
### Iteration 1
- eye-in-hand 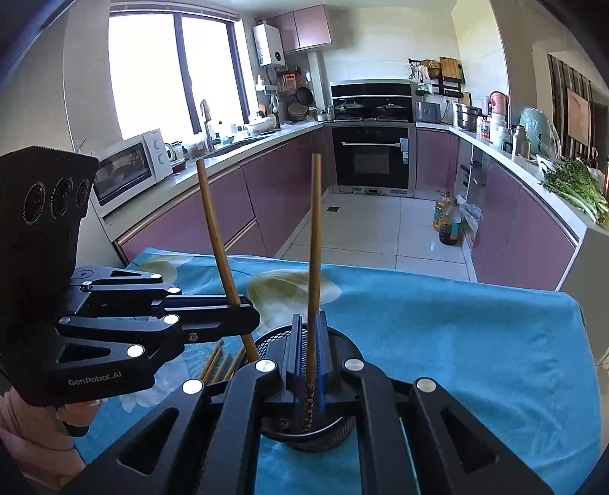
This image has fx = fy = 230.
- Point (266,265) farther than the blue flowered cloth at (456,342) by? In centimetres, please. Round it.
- 15 cm behind.
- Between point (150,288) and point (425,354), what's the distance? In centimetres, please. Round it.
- Approximately 26 cm.

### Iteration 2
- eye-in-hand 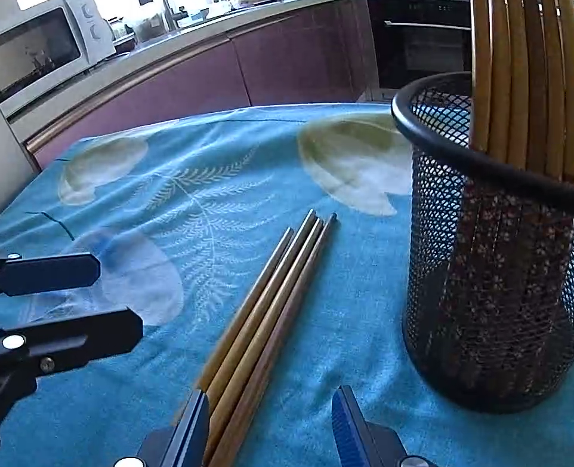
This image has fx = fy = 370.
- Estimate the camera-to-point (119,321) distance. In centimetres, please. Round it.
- Depth: 12 cm.
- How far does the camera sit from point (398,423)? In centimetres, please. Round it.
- It's roughly 12 cm from the lens.
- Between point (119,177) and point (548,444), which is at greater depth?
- Point (119,177) is further.
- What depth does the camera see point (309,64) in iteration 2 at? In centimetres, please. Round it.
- The camera is 154 cm from point (309,64) in iteration 2.
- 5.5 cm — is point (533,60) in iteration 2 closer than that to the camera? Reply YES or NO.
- NO

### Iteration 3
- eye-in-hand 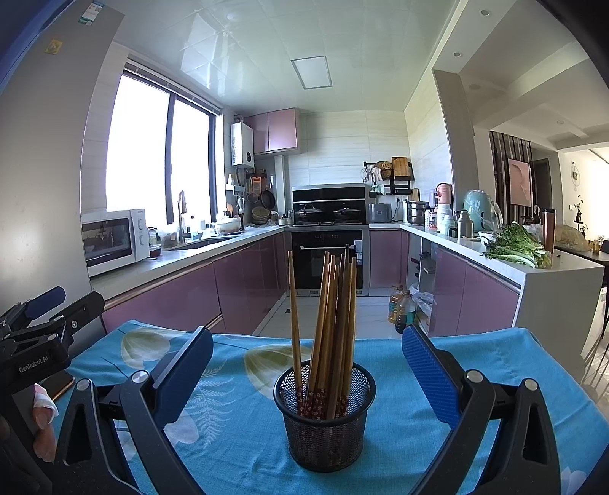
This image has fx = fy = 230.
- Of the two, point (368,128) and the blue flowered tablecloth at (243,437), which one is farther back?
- That would be point (368,128).
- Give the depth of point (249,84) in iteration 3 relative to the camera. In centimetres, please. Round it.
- The camera is 173 cm from point (249,84) in iteration 3.
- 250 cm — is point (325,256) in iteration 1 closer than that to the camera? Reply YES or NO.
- YES
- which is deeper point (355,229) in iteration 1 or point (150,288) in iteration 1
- It would be point (355,229) in iteration 1.
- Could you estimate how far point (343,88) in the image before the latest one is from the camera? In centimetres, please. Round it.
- 196 cm or so.
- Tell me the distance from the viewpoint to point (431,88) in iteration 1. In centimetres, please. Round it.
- 166 cm, roughly.
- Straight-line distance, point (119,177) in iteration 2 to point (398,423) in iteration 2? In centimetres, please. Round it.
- ~33 cm
